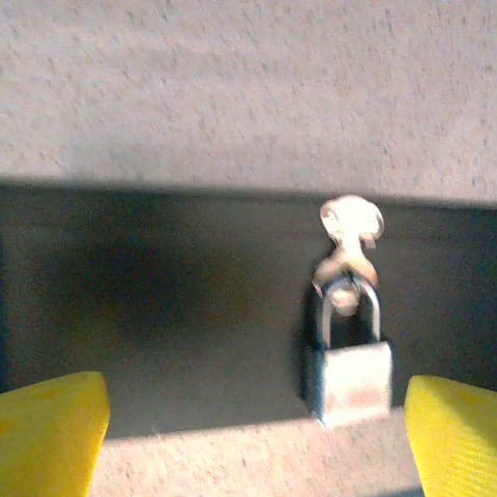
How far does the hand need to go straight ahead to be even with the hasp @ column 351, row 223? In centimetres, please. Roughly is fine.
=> 7 centimeters more.
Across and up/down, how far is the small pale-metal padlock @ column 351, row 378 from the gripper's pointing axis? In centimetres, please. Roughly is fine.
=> Go 3 centimeters to the right and 3 centimeters down.
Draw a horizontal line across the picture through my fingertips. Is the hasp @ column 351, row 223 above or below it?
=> The hasp @ column 351, row 223 appears above the fingertips in the picture.
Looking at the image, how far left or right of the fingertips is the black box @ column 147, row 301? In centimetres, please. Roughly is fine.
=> Around 4 centimeters to the left.
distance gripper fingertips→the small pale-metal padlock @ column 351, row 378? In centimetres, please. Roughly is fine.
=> Something like 6 centimeters.
